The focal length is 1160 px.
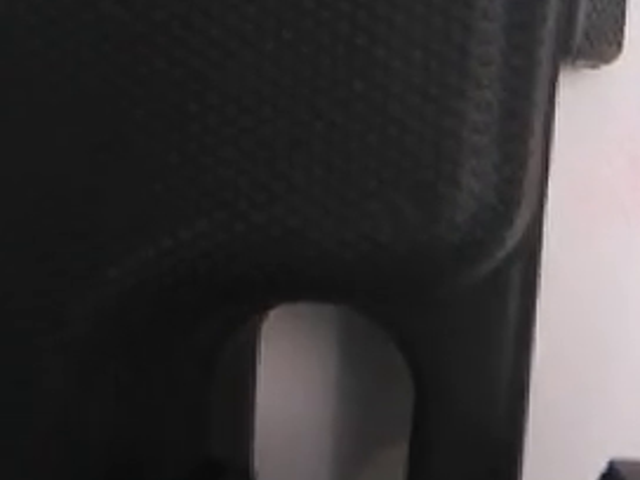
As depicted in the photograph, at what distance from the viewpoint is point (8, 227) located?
0.406 feet

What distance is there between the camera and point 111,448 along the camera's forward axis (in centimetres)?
12.7

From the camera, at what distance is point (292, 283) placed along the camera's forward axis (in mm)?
122

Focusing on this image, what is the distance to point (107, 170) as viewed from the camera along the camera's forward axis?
12.2 cm

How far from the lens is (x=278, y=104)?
11.8 cm

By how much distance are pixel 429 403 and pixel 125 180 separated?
0.043 m

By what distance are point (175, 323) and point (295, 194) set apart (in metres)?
0.020

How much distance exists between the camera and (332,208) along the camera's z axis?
11.8 cm

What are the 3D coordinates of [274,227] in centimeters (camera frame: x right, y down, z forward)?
(-0.5, -0.1, 12.0)

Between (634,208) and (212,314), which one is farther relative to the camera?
(634,208)

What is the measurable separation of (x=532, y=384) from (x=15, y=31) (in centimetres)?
9.2

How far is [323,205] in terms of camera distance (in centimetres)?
11.9

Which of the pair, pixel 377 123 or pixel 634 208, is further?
pixel 634 208

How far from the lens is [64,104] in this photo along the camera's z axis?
0.398 feet

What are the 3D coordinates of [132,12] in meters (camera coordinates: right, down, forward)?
(-0.019, -0.023, 0.119)

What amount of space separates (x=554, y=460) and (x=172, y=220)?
81 millimetres

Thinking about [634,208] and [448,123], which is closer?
[448,123]

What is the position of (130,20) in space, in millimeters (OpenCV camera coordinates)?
(-19, -22, 119)

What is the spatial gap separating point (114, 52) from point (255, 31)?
1.5 cm

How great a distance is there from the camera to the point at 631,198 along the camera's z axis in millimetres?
168

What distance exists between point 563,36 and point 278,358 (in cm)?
7.3
